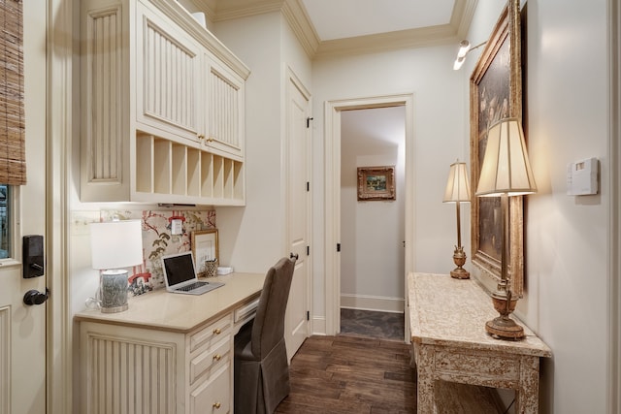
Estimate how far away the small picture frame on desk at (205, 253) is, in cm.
243.4
